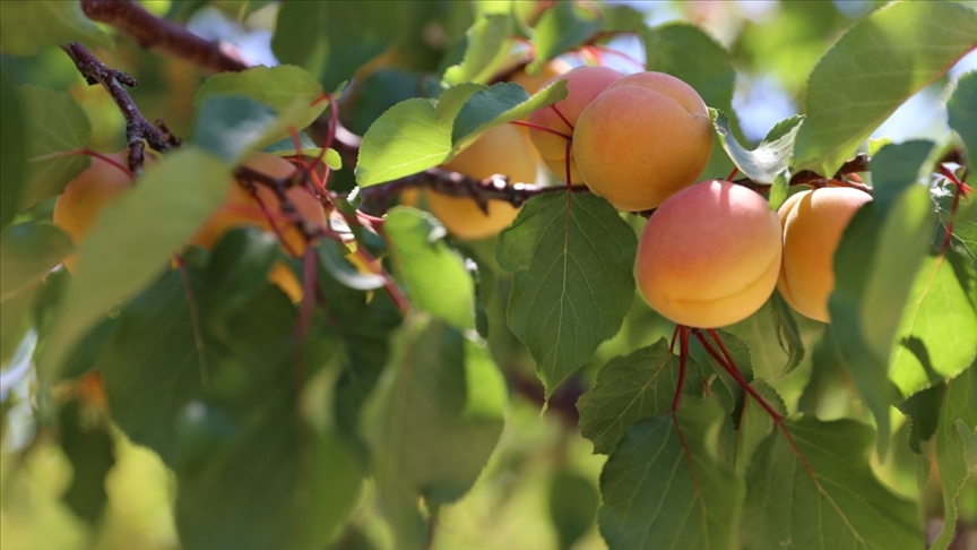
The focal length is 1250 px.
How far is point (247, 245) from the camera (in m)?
0.339
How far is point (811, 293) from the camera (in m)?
0.405
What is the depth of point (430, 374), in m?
0.333
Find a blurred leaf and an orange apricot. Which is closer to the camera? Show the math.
Blurred leaf: at (880, 281), depth ≈ 31.4 cm
Orange apricot: at (709, 255), depth ≈ 38.1 cm
Compare the depths: 31.4 < 38.1
Closer: blurred leaf
